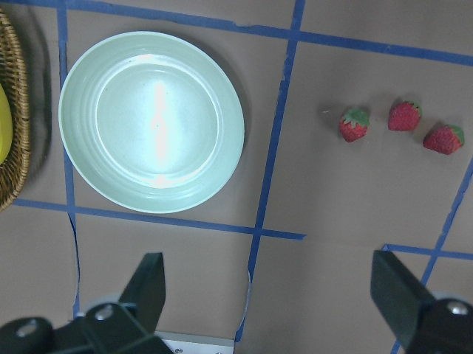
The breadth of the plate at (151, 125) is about 8 in.
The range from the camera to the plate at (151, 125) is 15 in.
